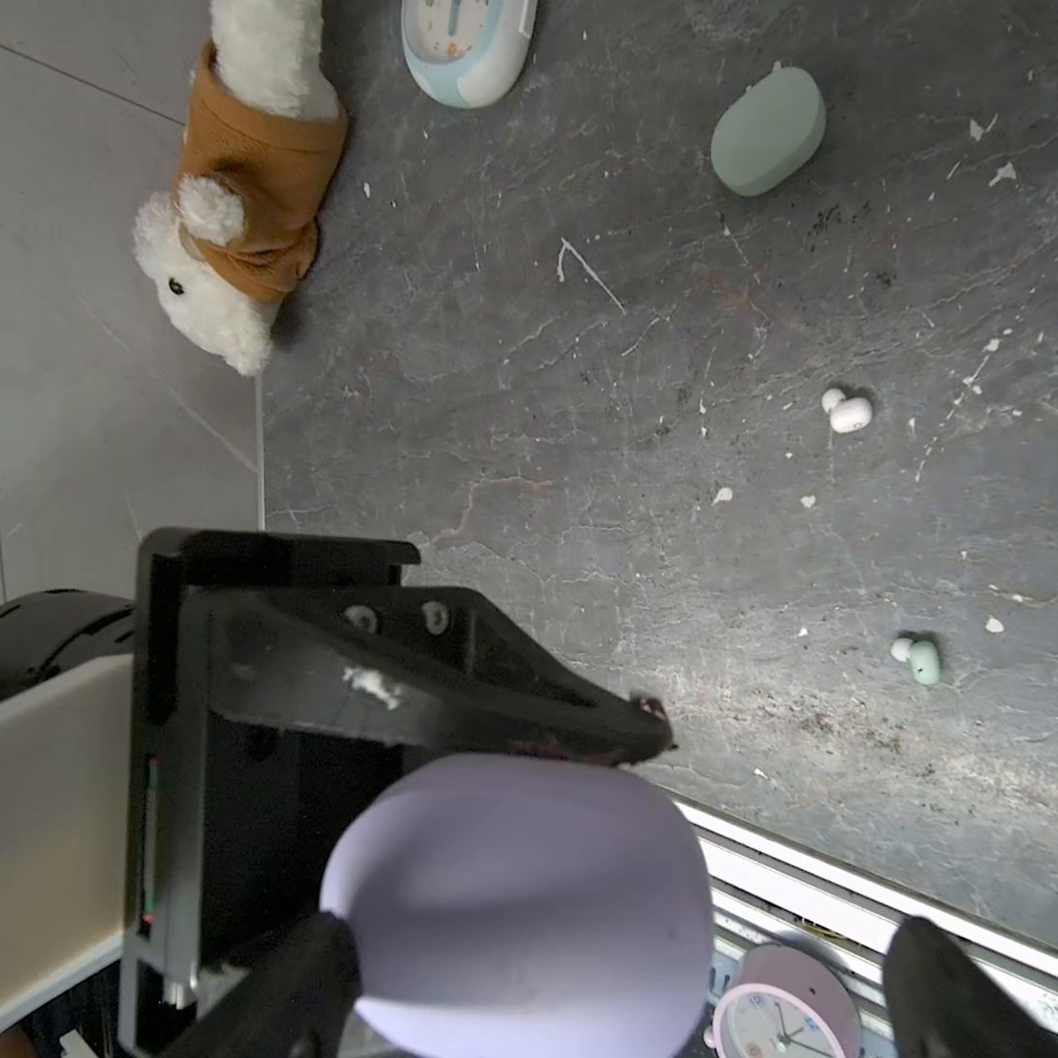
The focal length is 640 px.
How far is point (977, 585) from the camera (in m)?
0.332
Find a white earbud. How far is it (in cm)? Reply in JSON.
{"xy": [848, 411], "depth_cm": 34.1}
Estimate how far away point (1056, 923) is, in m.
0.333
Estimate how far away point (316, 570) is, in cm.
13.8
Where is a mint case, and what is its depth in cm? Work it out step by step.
Location: (767, 135)
Opposite edges: (739, 99), (800, 167)
Span in pixels = sqrt((800 - 739)**2 + (167 - 99)**2) = 91 px
Physical span ~ 4.6 cm
Distance from the camera = focal length * physical span / span in pixels = 640 * 4.6 / 91 = 32.4 cm
